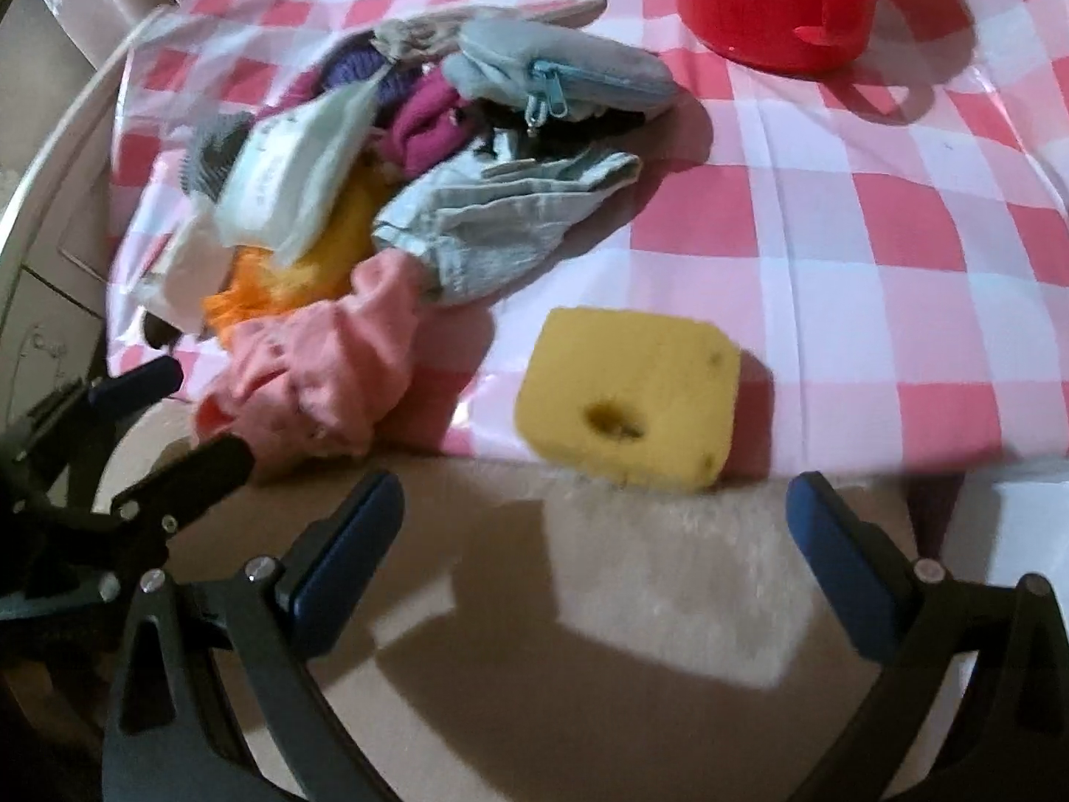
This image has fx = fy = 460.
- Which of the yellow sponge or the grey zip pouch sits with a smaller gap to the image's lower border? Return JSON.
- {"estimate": "the yellow sponge"}
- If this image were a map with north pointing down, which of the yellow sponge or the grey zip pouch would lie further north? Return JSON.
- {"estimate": "the yellow sponge"}
